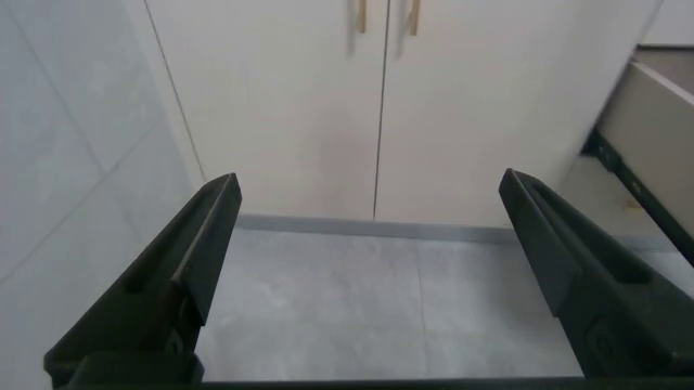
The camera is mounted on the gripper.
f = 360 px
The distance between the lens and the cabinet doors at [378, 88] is 63.7 cm.
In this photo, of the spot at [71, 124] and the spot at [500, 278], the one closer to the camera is the spot at [71, 124].
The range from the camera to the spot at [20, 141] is 41.7 cm.
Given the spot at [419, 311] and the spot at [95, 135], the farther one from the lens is the spot at [419, 311].
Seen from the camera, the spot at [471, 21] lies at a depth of 54.7 cm.
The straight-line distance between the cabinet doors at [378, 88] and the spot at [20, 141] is 51.8 cm.
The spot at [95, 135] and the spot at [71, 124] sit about 4.5 cm from each other.
